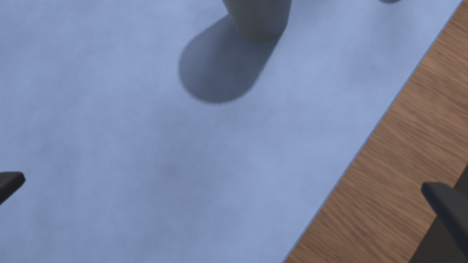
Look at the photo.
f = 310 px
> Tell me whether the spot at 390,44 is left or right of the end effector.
right
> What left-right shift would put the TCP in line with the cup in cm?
right by 0.3
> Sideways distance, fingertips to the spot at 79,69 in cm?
left by 19.3
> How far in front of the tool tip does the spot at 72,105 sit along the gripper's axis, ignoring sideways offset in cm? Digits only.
23.3
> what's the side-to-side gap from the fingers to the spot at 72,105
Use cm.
left by 19.3
